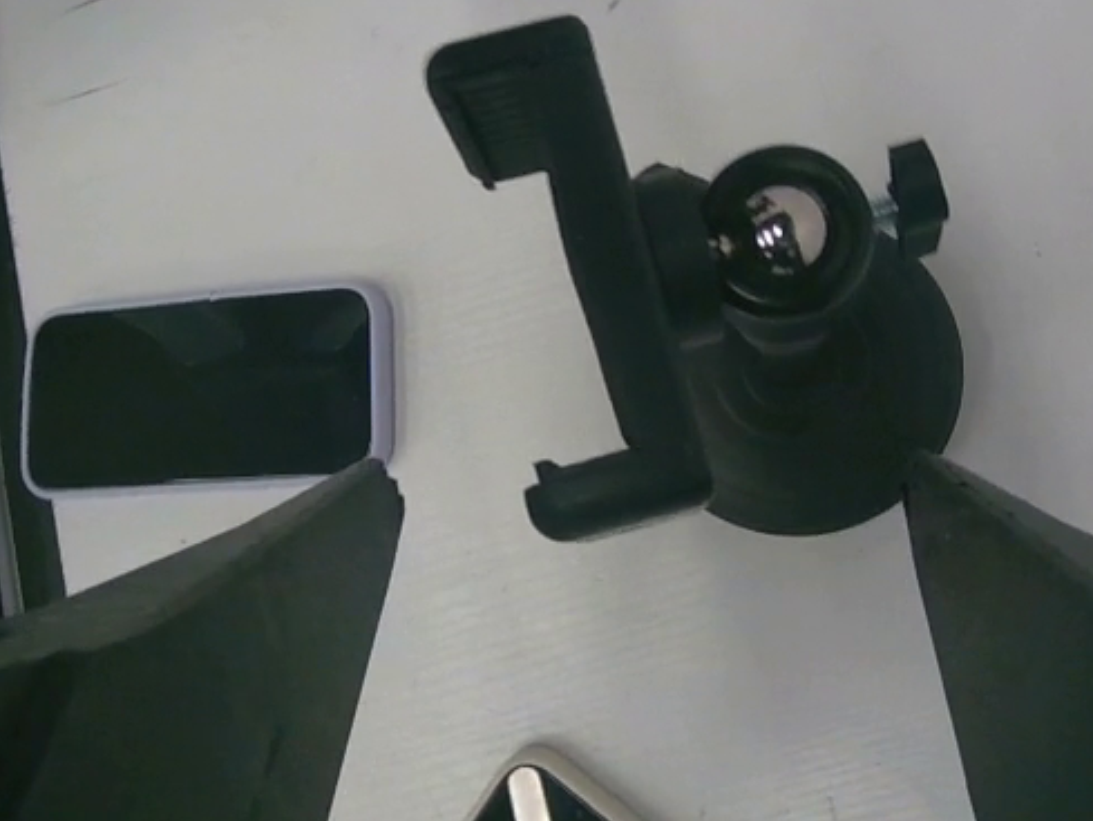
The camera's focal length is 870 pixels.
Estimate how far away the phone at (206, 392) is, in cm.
33.8
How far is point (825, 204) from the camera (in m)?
0.13
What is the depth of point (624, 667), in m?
0.30
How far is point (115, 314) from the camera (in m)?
0.34
